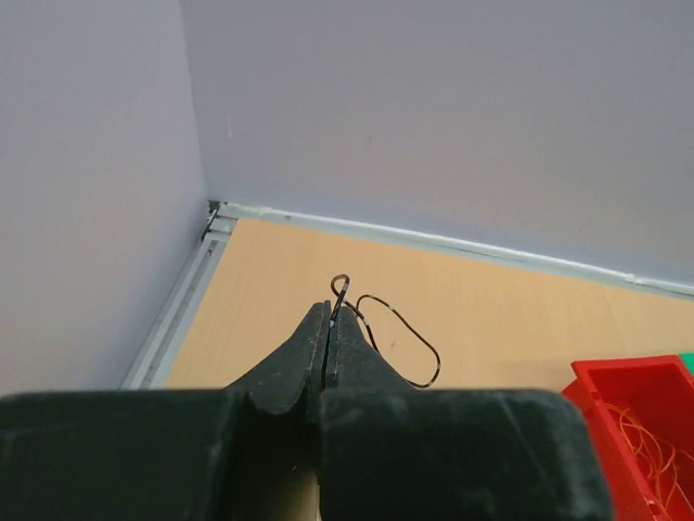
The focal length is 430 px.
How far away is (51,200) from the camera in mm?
288

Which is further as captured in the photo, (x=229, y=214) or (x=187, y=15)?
(x=229, y=214)

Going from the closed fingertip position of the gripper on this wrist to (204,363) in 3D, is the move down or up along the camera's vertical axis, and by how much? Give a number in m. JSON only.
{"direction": "down", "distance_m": 0.080}

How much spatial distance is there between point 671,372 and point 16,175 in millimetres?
560

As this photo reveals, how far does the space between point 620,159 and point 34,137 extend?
1.835 feet

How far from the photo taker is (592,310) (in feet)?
1.780

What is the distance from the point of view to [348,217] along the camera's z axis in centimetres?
59.5

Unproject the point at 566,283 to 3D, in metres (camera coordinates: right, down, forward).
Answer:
(0.293, 0.023, 0.570)

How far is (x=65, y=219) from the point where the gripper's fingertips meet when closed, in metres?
0.261

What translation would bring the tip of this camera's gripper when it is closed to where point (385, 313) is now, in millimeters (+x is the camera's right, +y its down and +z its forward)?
(47, 38, 344)

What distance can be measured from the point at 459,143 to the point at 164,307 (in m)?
0.389

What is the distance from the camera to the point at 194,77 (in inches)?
18.56

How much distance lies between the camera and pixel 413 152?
51.1 centimetres

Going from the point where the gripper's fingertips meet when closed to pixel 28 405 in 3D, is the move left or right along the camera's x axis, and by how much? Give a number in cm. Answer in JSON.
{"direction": "left", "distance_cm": 2.0}

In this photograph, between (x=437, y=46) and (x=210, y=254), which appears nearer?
(x=437, y=46)

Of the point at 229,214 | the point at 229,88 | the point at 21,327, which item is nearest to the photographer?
the point at 21,327

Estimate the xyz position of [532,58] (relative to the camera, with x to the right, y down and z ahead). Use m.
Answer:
(0.182, -0.207, 0.418)

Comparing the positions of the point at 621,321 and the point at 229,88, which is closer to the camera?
the point at 229,88

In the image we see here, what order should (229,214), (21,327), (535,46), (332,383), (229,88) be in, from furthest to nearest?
(229,214)
(229,88)
(535,46)
(21,327)
(332,383)

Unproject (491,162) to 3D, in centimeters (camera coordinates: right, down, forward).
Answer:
(17.0, -12.5, 50.9)

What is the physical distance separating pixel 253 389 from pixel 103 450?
46 millimetres

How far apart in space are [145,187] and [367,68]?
256 millimetres

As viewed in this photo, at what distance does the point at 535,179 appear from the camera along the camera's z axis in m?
0.518

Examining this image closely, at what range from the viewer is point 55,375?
324 millimetres

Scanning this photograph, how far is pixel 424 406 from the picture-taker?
1.33 inches

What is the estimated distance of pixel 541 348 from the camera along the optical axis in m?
0.490

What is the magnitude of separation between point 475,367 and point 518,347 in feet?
0.214
